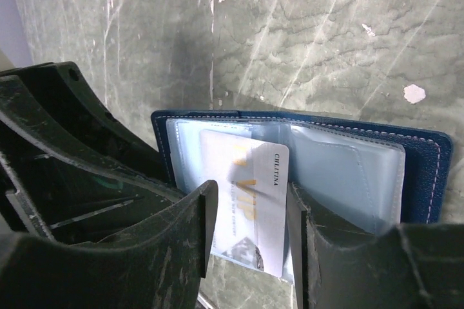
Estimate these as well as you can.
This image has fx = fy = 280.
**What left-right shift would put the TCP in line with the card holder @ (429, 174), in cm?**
6.7 to the right

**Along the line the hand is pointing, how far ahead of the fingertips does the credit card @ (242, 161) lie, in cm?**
1.1

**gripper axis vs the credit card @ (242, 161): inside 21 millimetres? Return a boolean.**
True

